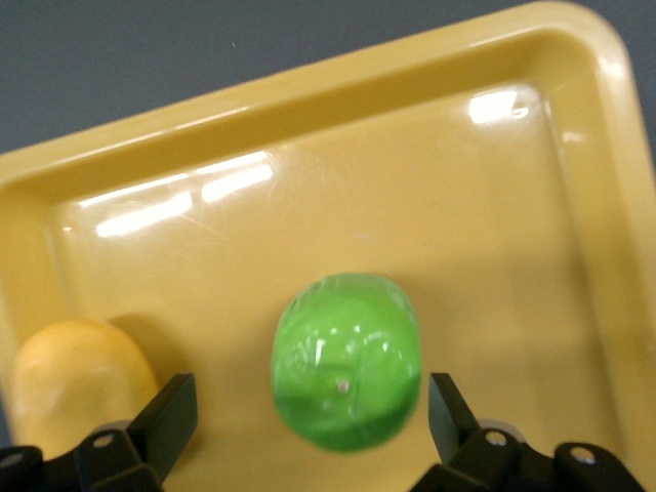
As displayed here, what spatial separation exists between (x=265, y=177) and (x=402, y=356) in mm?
122

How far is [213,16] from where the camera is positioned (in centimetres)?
21.8

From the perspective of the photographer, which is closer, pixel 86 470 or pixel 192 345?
pixel 86 470

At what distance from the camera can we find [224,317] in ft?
0.732

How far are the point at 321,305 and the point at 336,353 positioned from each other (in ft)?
0.066

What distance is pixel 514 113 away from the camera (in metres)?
0.207

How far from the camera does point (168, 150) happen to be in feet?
0.682

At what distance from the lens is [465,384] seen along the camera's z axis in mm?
216

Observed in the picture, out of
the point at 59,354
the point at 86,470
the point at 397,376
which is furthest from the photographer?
the point at 59,354

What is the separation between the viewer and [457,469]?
0.091m

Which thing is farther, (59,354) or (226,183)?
(226,183)

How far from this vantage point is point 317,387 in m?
0.148

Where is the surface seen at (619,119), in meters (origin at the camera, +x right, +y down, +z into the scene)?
(0.131, -0.058, 0.178)

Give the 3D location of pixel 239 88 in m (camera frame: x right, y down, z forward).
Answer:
(-0.045, -0.078, 0.193)

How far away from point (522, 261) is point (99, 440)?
7.86 inches

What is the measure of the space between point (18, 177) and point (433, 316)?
227 millimetres

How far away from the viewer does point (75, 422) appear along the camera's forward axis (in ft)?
0.554

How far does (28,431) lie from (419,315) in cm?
18.9

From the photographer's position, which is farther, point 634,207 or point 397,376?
point 634,207

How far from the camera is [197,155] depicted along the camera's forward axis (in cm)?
21.5

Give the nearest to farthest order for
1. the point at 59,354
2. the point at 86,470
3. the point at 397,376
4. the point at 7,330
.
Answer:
the point at 86,470, the point at 397,376, the point at 59,354, the point at 7,330

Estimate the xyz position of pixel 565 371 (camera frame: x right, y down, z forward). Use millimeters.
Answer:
(126, 67, 211)

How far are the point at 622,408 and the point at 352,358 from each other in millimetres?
162
